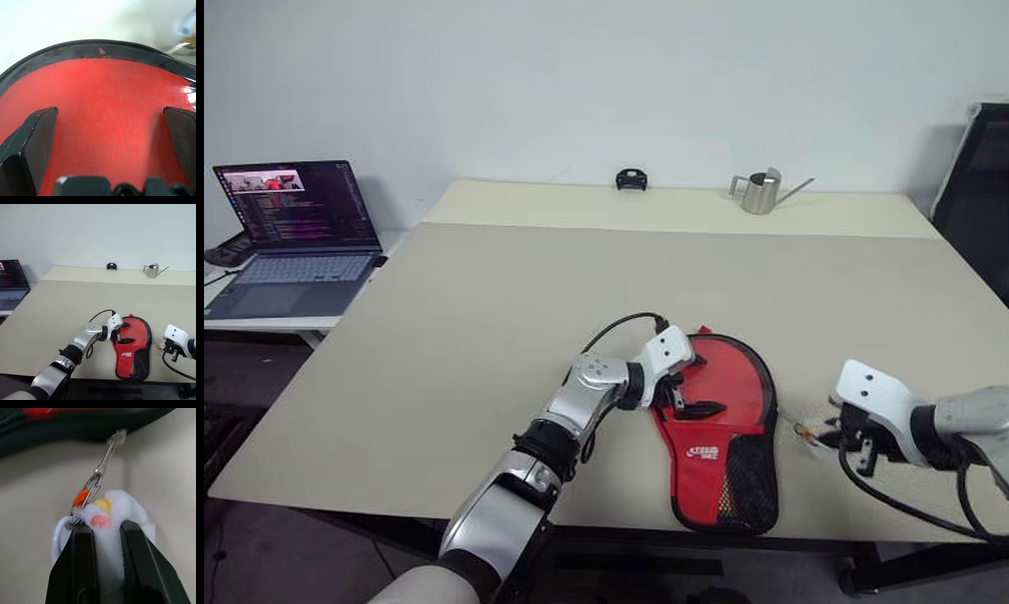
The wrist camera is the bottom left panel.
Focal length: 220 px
**Question:** For point (144, 563) and the small white plush charm at (121, 508), which is farther from the camera?
**Answer:** The small white plush charm at (121, 508)

**Question:** Tell me which of point (148, 524) and point (173, 589) is more distant from the lens.
**Answer:** Point (148, 524)

**Question:** How far from the camera would you say point (93, 543) is?
**Answer:** 0.076 m

**Question:** Along the viewing direction, how far away is point (76, 524)?
**Answer:** 0.091 m

**Question:** Work out how far point (55, 553) is from the camera's viewpoint.
**Answer:** 0.096 m

